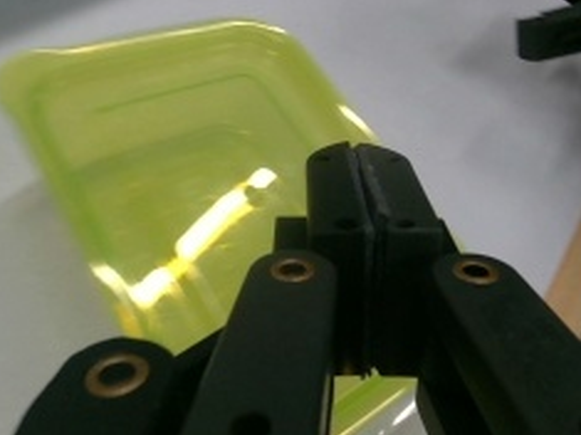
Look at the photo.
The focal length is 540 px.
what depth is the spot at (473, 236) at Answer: 10 in
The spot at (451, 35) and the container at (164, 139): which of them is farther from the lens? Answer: the spot at (451, 35)
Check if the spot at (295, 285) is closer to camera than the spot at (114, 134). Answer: yes
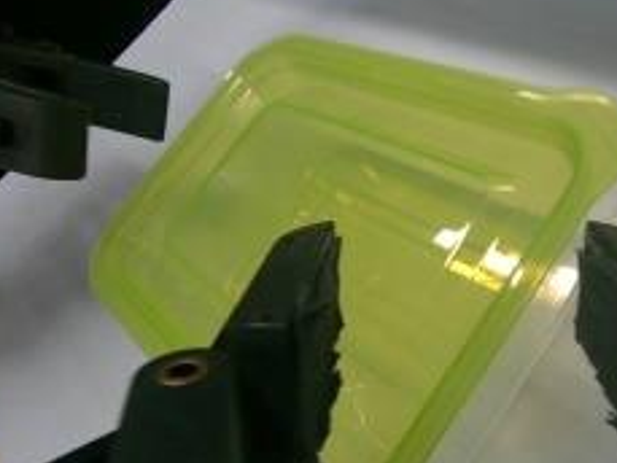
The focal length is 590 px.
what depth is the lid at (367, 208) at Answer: 8 in
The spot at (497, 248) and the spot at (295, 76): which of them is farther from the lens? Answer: the spot at (295, 76)
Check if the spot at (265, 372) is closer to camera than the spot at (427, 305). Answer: yes
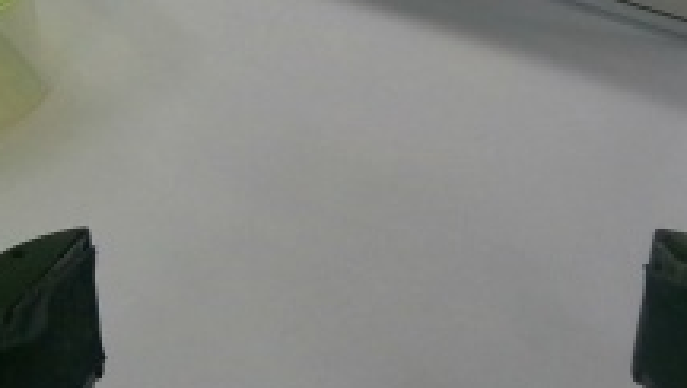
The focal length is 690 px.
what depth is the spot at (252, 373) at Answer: 6 in
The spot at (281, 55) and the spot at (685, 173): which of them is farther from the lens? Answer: the spot at (281, 55)
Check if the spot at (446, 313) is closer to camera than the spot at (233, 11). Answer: yes
